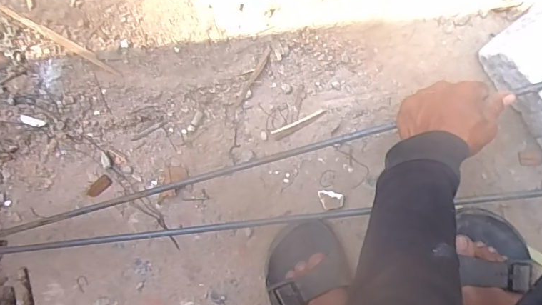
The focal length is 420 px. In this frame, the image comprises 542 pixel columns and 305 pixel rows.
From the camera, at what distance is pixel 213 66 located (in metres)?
0.561

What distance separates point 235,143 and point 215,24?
161 millimetres

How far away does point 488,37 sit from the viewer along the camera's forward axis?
1.780 ft

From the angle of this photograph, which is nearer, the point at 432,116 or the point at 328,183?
the point at 432,116

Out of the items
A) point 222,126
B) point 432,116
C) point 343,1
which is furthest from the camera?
point 222,126

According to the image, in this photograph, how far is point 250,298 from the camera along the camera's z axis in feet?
1.923

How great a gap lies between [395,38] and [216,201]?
0.330 m

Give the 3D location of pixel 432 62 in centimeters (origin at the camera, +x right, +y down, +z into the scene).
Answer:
(21.5, -12.0, 55.4)

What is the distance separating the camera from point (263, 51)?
1.813 feet

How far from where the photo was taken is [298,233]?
1.834ft

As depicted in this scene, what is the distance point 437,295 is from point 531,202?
0.338 metres

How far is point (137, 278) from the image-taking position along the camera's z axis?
59.7 centimetres

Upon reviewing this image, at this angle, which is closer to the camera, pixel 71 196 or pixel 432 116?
pixel 432 116

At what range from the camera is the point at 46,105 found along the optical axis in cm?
56.7

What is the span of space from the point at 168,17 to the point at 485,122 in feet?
1.276

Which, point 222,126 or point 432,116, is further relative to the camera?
point 222,126

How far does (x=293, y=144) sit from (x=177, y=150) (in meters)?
0.162

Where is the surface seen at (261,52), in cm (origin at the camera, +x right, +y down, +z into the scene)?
(-1.2, -13.3, 55.4)

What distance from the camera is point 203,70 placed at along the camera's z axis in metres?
0.563

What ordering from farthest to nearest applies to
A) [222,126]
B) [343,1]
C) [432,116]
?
1. [222,126]
2. [343,1]
3. [432,116]

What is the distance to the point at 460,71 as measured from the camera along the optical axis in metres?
0.548

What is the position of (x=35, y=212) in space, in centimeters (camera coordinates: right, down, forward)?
(-33.3, 8.4, 59.6)

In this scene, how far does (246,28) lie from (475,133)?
0.301m
